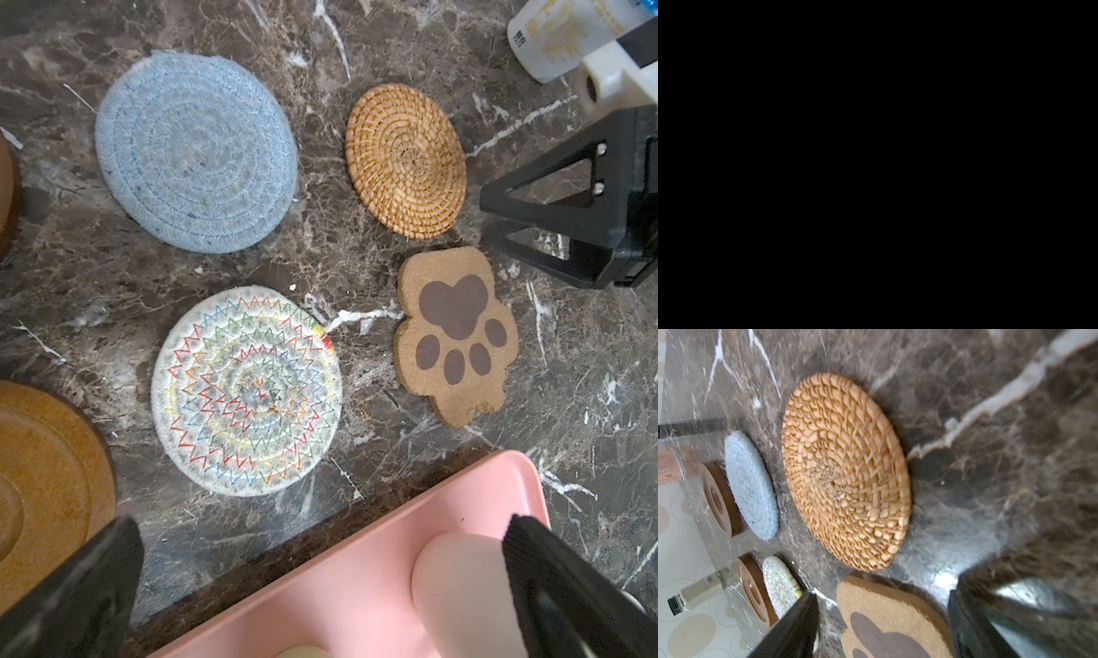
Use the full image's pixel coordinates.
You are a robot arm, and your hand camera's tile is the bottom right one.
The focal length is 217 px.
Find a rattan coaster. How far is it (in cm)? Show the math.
Location: (845, 472)
Endpoints: (813, 375), (880, 569)
Span in pixels = sqrt((880 - 813)^2 + (569 - 375)^2) = 205 px
Actual span: about 10.2 cm
Distance = focal length * actual span / span in pixels = 217 * 10.2 / 205 = 10.8 cm
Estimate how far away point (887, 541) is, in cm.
10.7
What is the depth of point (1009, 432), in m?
0.067
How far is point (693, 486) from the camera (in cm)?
46.1
